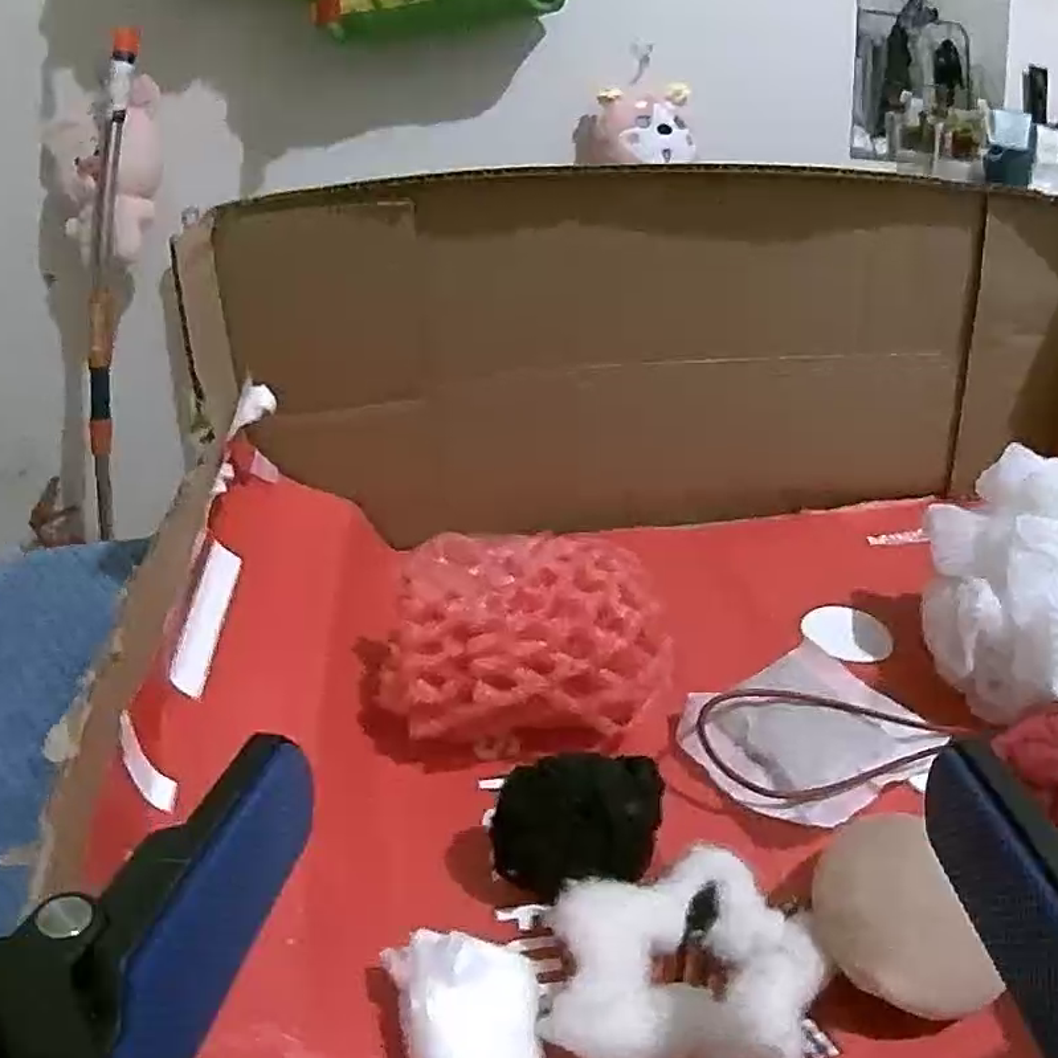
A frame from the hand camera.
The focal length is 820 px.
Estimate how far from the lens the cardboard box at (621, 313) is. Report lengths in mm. 276 mm.
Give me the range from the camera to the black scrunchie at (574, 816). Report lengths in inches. 6.5 in.
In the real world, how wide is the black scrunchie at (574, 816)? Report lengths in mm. 39 mm.
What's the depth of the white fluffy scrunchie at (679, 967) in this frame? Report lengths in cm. 15.5 cm.
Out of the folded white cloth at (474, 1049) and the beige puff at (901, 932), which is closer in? The folded white cloth.
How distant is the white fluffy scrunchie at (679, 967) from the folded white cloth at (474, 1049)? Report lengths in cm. 5.0 cm.
